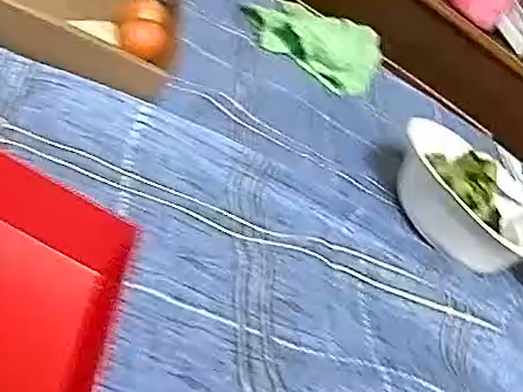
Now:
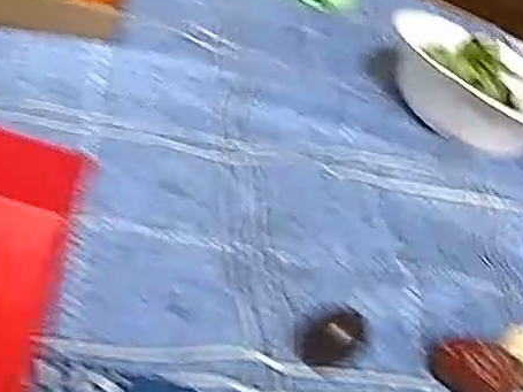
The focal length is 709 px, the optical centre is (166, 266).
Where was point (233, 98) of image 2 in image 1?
[252, 175]
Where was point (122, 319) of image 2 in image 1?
[141, 380]
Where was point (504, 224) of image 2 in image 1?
[472, 338]
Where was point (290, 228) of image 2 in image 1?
[290, 314]
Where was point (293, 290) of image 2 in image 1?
[288, 375]
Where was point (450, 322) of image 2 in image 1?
out of view
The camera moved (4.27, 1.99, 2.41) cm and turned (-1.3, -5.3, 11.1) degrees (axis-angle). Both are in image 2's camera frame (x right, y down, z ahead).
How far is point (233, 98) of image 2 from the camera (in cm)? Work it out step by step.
Same point in image 1: (252, 175)
Lens distortion: small
Without the rotation = (252, 175) rotated by (1.3, 5.3, -11.1) degrees = (298, 136)
Parallax in x = 298 - 233 = 65 px
Pixels from centre = 298 - 166 = 132 px
Depth = (focal length * move right - pixels from centre * move ahead) / parallax = (709 * 4.27 - 132 * 2.41) / 65 = (3027.43 - 318.12) / 65 = 2709.31 / 65 = 41.7 cm
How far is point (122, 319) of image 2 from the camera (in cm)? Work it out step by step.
Same point in image 1: (141, 380)
Lens distortion: small
Without the rotation = (141, 380) rotated by (1.3, 5.3, -11.1) degrees = (227, 360)
Parallax in x = 227 - 122 = 105 px
Pixels from centre = 227 - 166 = 61 px
Depth = (focal length * move right - pixels from centre * move ahead) / parallax = (709 * 4.27 - 61 * 2.41) / 105 = (3027.43 - 147.01) / 105 = 2880.42 / 105 = 27.4 cm
